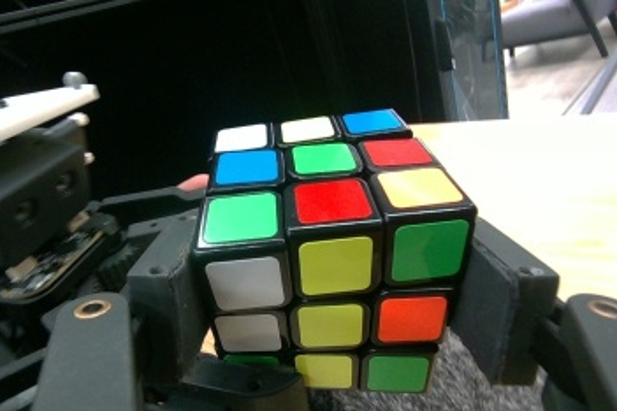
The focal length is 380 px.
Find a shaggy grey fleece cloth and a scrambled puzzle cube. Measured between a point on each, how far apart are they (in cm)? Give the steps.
Shaggy grey fleece cloth: at (459, 397), depth ~ 18.6 cm
Scrambled puzzle cube: at (338, 215), depth ~ 7.5 cm
Difference across the image ~ 11.7 cm
Depth difference = 18.6 - 7.5 = 11.1 cm
Distance = sqrt(difference across the image**2 + depth difference**2) = sqrt(11.7**2 + 11.1**2) = 16.1 cm
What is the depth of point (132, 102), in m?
1.073
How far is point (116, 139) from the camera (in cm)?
105.6
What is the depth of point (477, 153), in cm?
44.0
